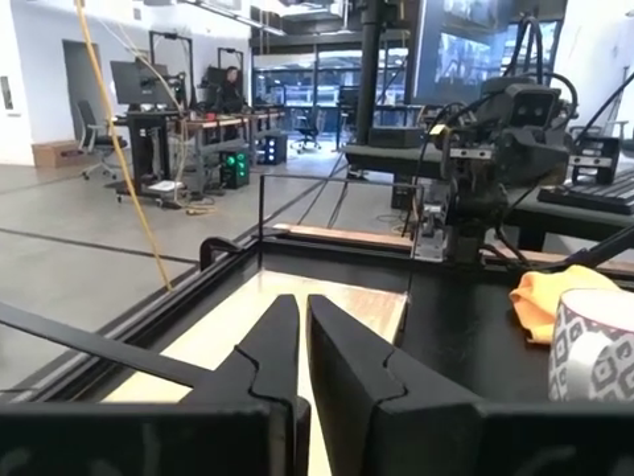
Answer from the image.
1. In the picture, does the mug at pixel (618,329) sit to the left or to the right of the jaws of the gripper?
Right
2. As seen in the picture, which way should the gripper move horizontally to make room between itself and the handle at pixel (592,343)?
Left
